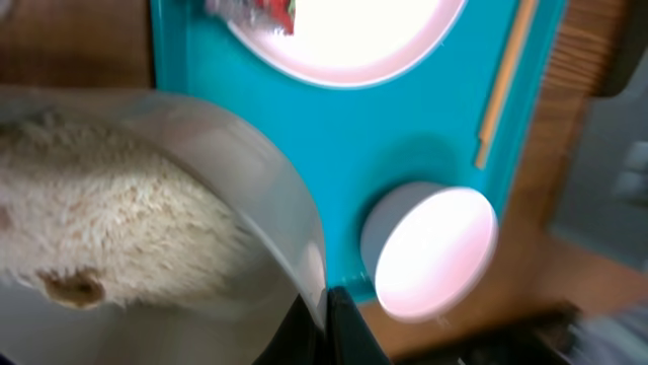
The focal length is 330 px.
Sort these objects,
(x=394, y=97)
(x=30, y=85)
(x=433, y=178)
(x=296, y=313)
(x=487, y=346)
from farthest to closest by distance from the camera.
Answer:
(x=487, y=346) → (x=433, y=178) → (x=394, y=97) → (x=30, y=85) → (x=296, y=313)

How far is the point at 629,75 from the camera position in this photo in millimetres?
321

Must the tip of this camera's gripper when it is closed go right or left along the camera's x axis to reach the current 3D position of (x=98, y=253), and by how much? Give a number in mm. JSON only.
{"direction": "left", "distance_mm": 79}

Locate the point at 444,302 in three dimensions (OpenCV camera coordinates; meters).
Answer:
(0.108, 0.106, 0.293)

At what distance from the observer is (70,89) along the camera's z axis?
17.1cm

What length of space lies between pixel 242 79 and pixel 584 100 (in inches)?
14.11

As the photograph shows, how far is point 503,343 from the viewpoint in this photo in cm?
42.6

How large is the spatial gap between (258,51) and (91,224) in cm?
11.9

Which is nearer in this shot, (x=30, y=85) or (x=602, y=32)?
(x=30, y=85)

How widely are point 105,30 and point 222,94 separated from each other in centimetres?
6.5

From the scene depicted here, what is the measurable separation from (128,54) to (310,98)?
10.8cm

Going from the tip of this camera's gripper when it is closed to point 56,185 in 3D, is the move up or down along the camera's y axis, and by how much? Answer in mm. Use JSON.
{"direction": "up", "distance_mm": 33}

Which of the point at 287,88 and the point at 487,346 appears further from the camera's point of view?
the point at 487,346

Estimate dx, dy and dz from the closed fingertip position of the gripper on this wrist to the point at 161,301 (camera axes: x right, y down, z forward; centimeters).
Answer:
(-6.5, 1.4, 3.7)

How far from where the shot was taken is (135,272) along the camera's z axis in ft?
0.40

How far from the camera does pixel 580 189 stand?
1.204ft

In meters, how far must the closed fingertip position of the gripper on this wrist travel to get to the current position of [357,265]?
0.21

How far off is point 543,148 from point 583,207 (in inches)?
3.54

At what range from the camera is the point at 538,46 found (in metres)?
0.28

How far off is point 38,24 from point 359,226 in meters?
0.24

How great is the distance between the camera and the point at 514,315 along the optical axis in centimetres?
45.9

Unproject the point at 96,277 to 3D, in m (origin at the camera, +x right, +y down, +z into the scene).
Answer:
(-0.083, 0.034, 0.119)

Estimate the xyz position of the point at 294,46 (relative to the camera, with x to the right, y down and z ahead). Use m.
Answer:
(-0.019, -0.084, 0.200)

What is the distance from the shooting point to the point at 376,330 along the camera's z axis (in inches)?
13.63

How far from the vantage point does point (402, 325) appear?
36.3 cm

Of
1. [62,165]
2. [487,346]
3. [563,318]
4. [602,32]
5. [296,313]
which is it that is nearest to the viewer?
[296,313]

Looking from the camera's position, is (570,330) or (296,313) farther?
(570,330)
